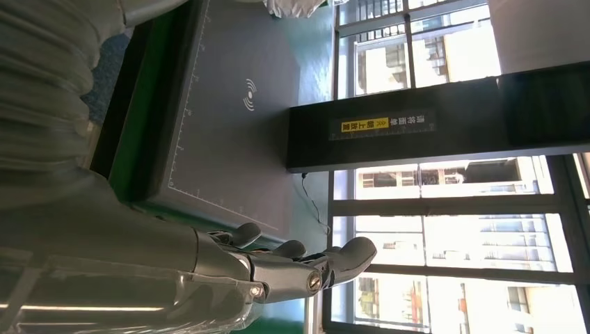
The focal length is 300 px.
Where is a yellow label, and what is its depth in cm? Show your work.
Location: (378, 123)
Endpoints: (340, 127), (388, 122)
Size in pixels = √((388 − 340)² + (127 − 122)²) = 48 px
True size ≈ 9.1 cm
Distance = focal length × true size / size in pixels = 300 × 9.1 / 48 = 56.9 cm
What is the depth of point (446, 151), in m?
0.508
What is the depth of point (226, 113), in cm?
42.4
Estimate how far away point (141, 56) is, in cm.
32.4
